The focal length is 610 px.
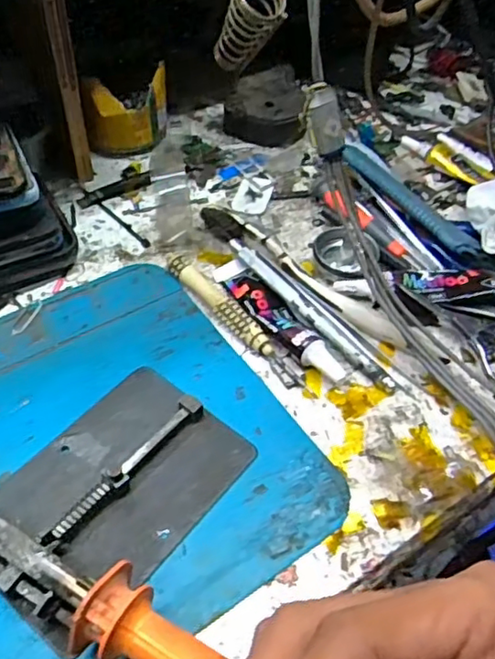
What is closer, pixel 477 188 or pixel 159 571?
pixel 159 571

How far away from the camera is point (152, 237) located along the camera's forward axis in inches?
15.80

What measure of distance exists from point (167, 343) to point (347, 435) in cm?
11.1

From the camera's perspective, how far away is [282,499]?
11.28 inches

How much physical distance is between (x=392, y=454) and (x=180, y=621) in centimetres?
12.7

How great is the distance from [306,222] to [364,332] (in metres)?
0.106

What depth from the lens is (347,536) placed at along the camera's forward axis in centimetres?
27.7

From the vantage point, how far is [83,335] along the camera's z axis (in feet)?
1.129

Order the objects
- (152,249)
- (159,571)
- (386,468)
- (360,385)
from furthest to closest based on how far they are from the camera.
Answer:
(152,249) > (360,385) > (386,468) > (159,571)

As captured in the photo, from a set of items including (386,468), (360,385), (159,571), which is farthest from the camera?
(360,385)

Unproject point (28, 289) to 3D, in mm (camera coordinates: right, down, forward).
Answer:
(-130, -24, 366)

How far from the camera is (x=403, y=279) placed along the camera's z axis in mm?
370

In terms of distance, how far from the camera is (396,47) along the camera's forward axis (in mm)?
587

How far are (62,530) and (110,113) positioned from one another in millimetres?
286

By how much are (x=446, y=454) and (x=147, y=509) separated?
0.149 m

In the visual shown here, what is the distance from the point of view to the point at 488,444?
1.022 feet

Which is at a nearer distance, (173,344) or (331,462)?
(331,462)

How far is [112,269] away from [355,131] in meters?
0.244

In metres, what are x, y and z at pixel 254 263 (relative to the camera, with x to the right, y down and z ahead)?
(0.005, -0.040, 0.367)

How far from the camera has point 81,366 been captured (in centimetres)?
33.0

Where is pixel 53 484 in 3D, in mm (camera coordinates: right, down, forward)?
(-89, 71, 284)

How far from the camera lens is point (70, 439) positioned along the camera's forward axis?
29.9cm

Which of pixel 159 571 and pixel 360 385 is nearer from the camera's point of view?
pixel 159 571
